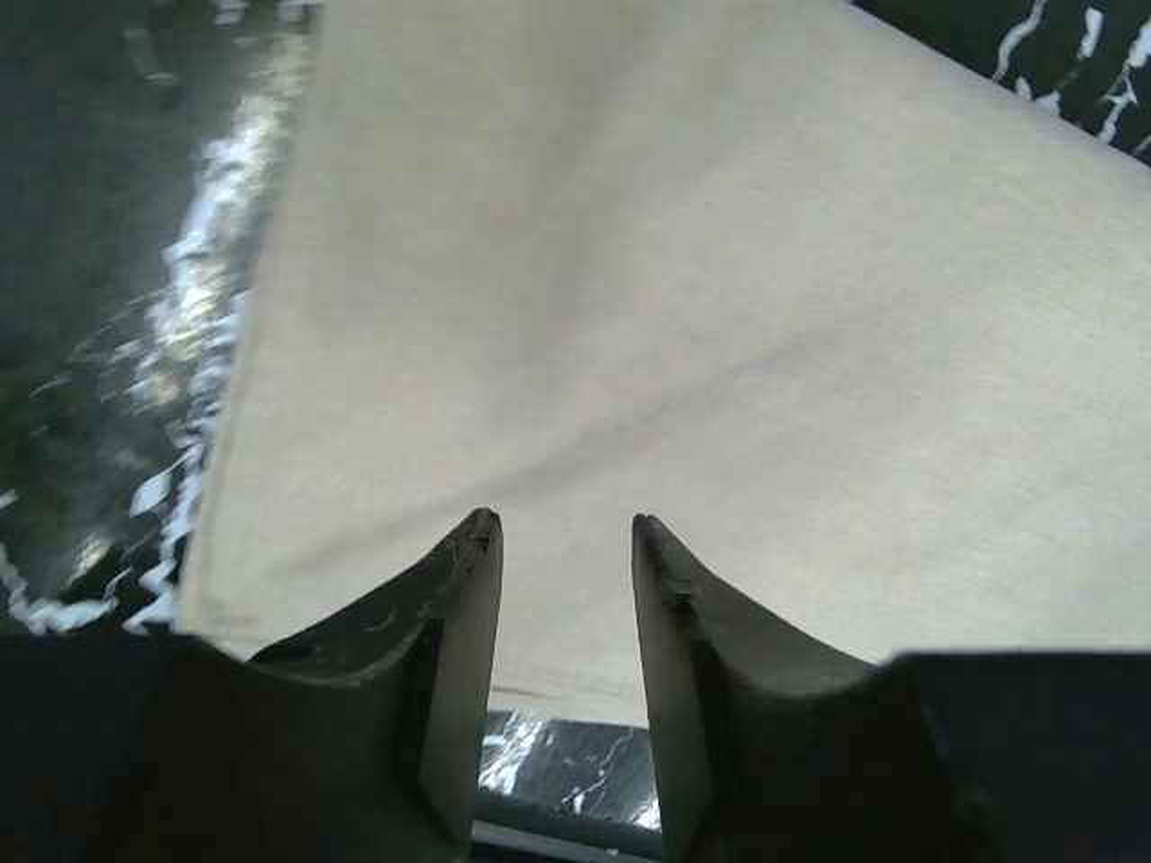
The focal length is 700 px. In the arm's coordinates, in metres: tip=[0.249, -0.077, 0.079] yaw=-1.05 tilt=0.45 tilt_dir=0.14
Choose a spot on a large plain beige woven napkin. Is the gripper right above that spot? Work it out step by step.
Large plain beige woven napkin: pixel (738, 270)
Spot straight below the gripper: (531, 402)
Error right in the picture ≈ 0.060 m
Error up in the picture ≈ 0.038 m
Picture right, in the arm's axes = (cos(yaw), sin(yaw)) = (cos(-1.05), sin(-1.05)) = (0.498, -0.867)
Picture up, in the arm's axes = (-sin(yaw), cos(yaw)) = (0.867, 0.498)
Move = error right * picture right + error up * picture up = 0.060 * (0.498, -0.867) + 0.038 * (0.867, 0.498) = (0.063, -0.033) m
New position = tip + move = (0.249, -0.077) + (0.063, -0.033) = (0.312, -0.110) m
Distance to move = sqrt(0.063^2 + (-0.033)^2) = 0.071 m
Lined up (within 0.02 m)? 0.071 >= 0.02, so no
